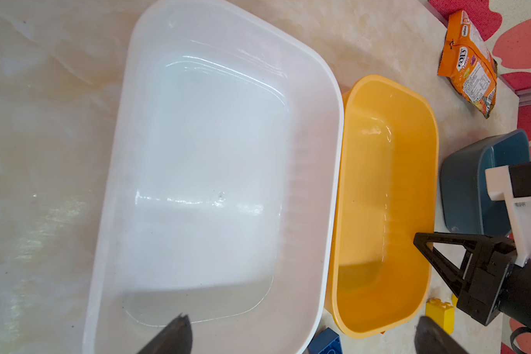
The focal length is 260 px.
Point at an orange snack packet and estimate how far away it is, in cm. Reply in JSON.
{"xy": [467, 63], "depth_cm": 44.9}
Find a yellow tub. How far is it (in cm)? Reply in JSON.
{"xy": [379, 269], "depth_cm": 35.6}
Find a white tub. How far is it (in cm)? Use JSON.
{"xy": [213, 247], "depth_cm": 23.4}
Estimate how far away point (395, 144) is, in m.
0.359
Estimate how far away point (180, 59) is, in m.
0.214
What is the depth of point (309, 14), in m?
0.293
